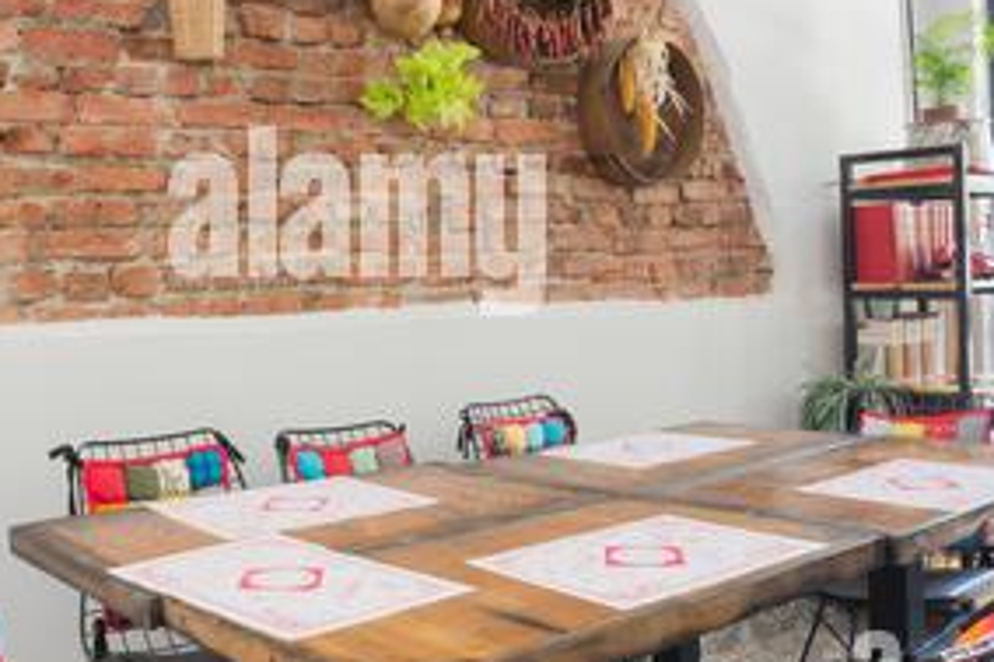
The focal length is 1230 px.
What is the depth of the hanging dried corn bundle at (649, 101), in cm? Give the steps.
Endpoints: (631, 42), (657, 147)
Physical size ≈ 31.9 cm
Size in the image = √((657 − 631)² + (147 − 42)²) = 108 px
Distance from the camera = focal length × physical size ÷ size in the image = 1230 × 31.9 ÷ 108 = 363.3 cm
